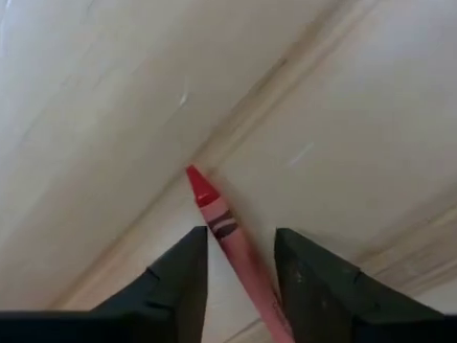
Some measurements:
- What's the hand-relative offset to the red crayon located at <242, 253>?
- 0.1 centimeters left; 0.3 centimeters down; 0.2 centimeters back.
